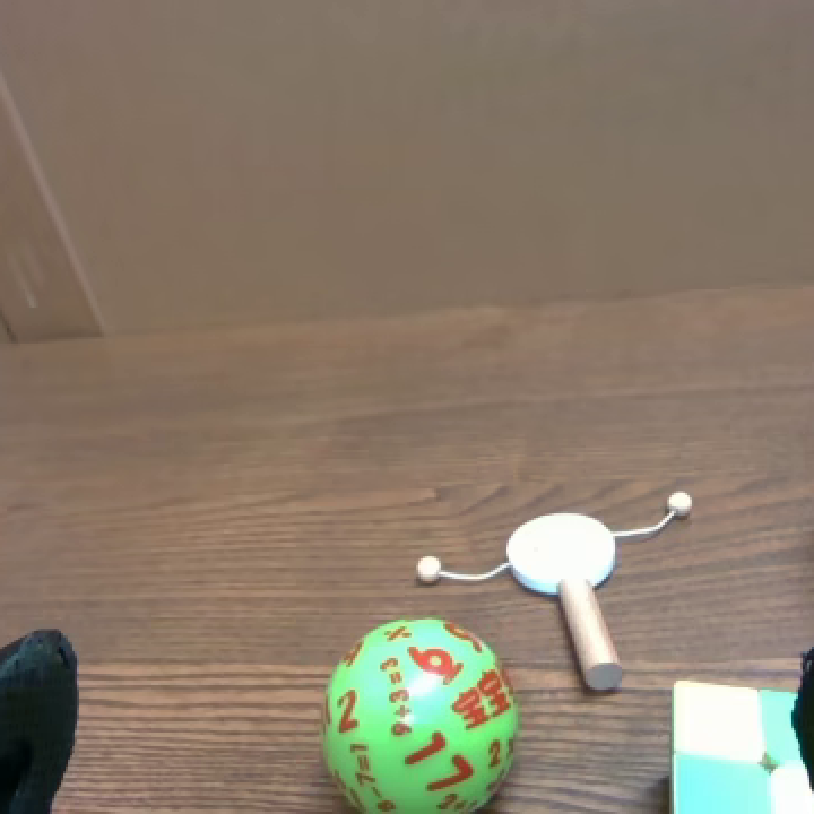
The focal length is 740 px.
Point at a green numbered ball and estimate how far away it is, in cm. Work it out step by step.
Location: (419, 720)
Edge pixels: (324, 715), (518, 715)
Apparent size = 518 - 324 = 194 px
Real size ≈ 6.2 cm
Depth = focal length · real size / apparent size = 740 · 6.2 / 194 = 23.6 cm
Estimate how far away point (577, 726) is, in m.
0.273
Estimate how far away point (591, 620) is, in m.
0.295
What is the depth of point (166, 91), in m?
0.548
